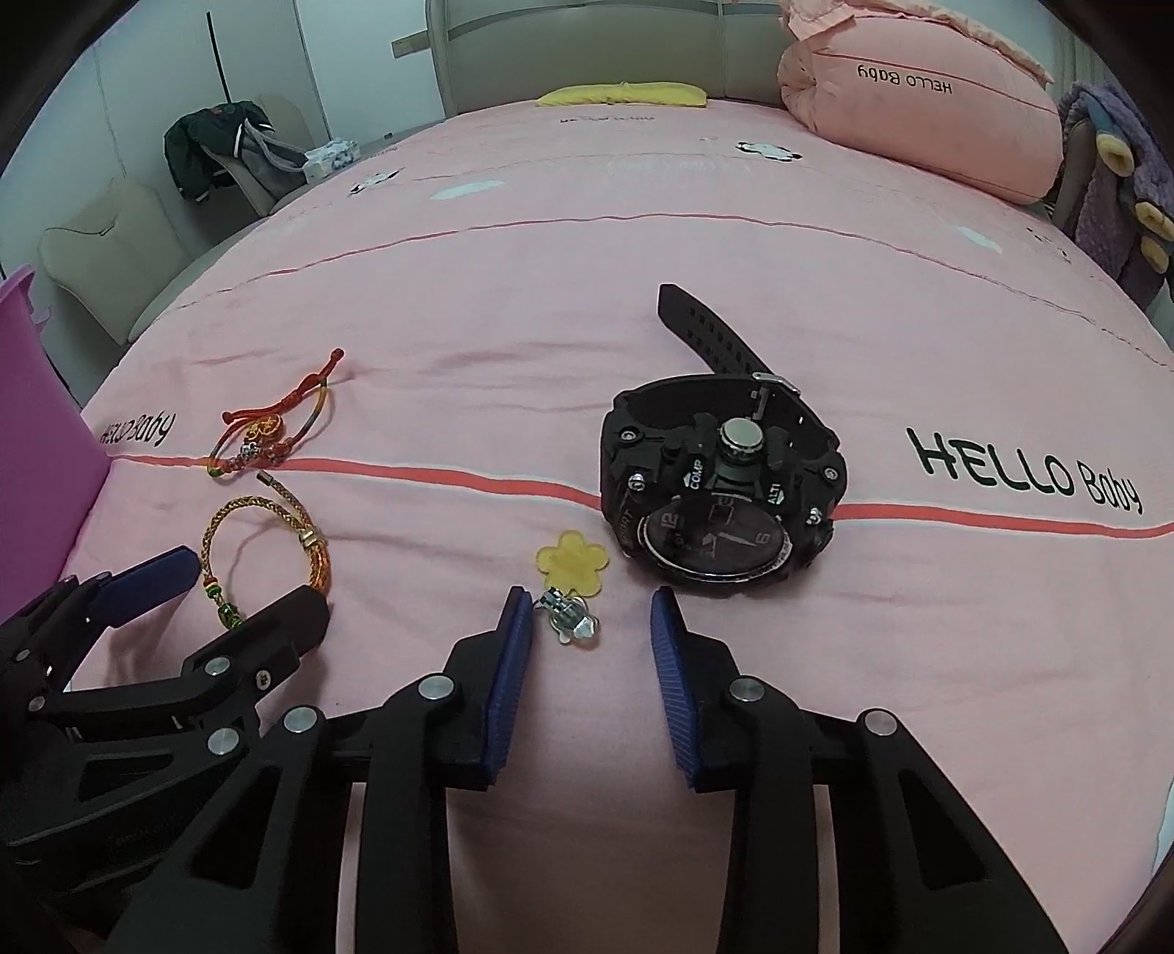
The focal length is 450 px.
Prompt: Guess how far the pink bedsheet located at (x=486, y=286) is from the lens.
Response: 22.8 cm

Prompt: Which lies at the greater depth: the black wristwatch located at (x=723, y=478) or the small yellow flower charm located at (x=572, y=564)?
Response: the small yellow flower charm

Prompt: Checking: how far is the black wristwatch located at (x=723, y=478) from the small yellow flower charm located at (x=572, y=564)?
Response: 5.2 cm

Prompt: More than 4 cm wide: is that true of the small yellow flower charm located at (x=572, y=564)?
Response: no

